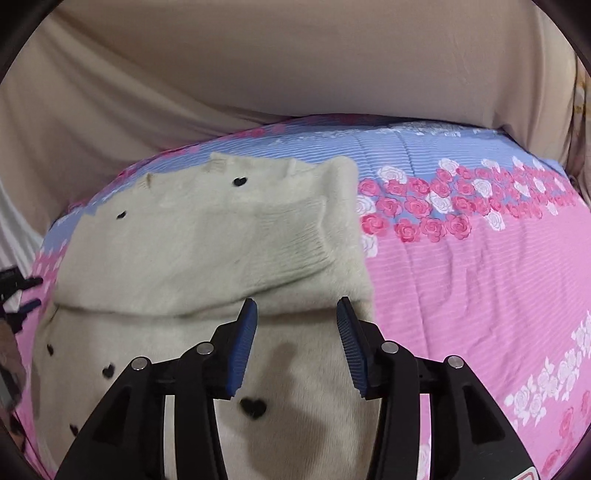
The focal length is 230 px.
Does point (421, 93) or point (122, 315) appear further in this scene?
point (421, 93)

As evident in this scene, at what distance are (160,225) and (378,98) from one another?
400 mm

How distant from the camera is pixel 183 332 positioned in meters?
0.17

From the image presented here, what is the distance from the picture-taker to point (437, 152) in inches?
11.54

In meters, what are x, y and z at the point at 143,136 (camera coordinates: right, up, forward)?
(-0.351, 0.251, 0.391)

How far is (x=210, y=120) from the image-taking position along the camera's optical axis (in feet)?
1.28

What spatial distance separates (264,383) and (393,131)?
1.341 ft

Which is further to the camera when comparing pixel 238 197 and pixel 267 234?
pixel 238 197

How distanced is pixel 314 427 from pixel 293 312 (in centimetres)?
8.8

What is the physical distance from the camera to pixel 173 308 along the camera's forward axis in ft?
0.61

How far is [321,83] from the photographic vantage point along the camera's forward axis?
0.31m

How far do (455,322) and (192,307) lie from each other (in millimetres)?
233

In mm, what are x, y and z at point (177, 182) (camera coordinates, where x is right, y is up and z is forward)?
(-188, 100, 315)

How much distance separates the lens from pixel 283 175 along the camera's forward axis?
27.0 cm

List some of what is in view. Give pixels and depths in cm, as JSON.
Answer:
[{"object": "beige cloth backdrop", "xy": [296, 67], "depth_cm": 27.8}, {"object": "cream knit sweater", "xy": [207, 266], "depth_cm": 21.1}, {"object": "pink-and-blue rose-print bedsheet", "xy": [462, 281], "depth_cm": 17.6}]

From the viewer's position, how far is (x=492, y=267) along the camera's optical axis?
0.574 ft

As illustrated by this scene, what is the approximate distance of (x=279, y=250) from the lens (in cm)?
20.5

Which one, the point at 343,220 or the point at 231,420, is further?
the point at 343,220
